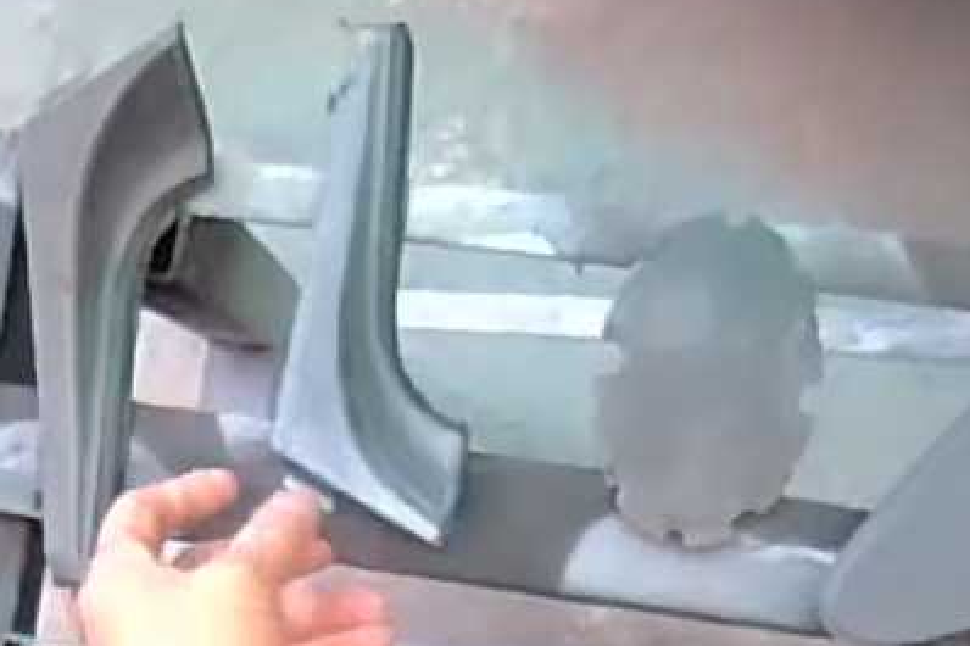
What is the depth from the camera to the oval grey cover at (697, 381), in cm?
56.0
